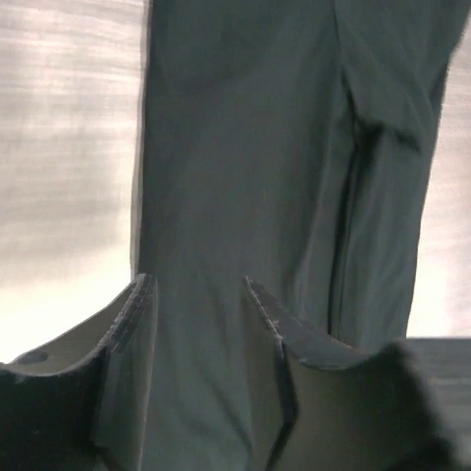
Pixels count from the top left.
The black cloth at (293, 110) — how far ahead of the fingertips along the approach axis in metres? Tell me briefly.

0.123 m.

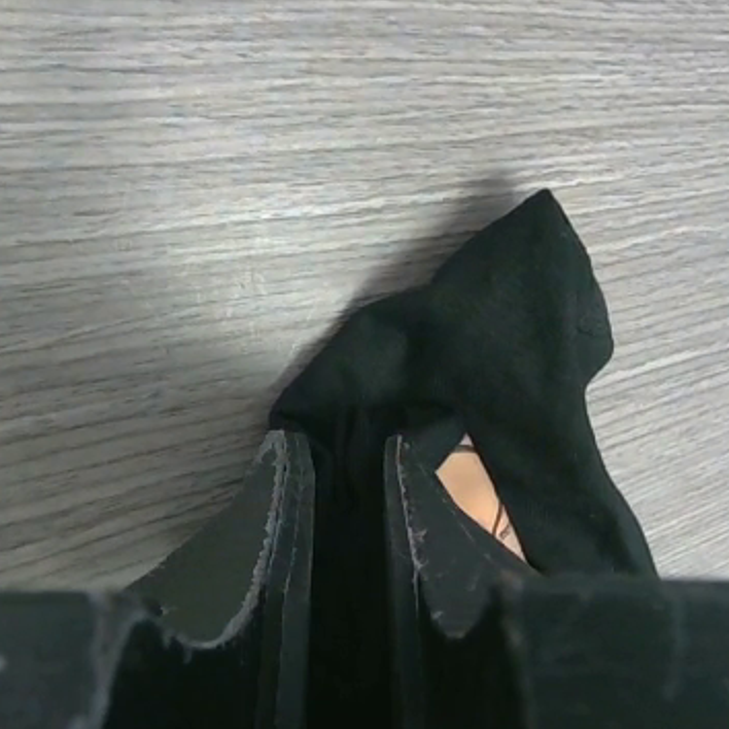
The black cloth at (484, 353) — how far ahead of the fingertips along the approach axis in metres? Tell me briefly.

0.031 m.

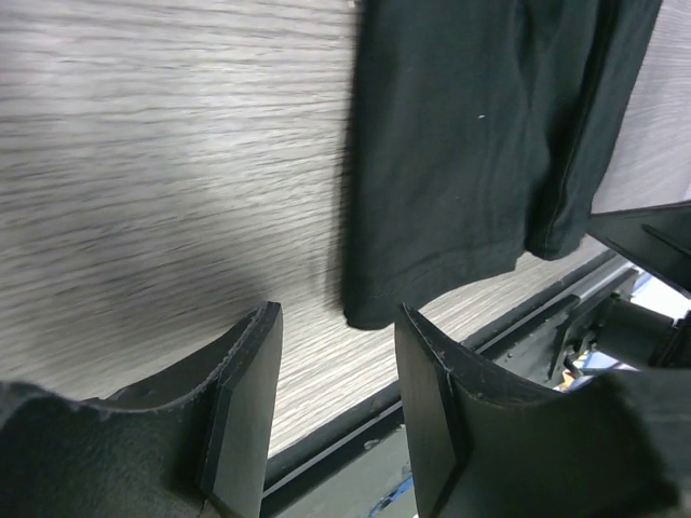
The black cloth at (490, 101) — how far ahead of the fingertips along the approach axis in metres? Tell me briefly.

0.089 m.

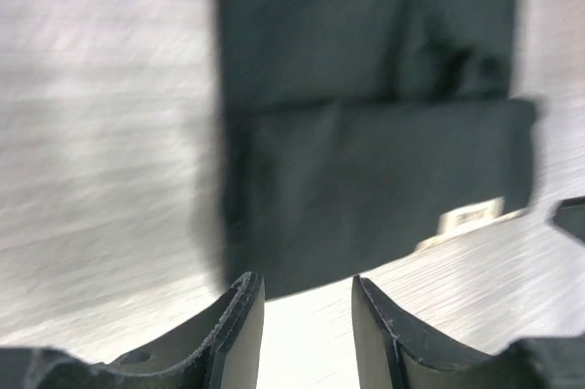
The black cloth at (373, 123) — how far ahead of the fingertips along the approach axis in metres? Tell me briefly.

0.112 m.

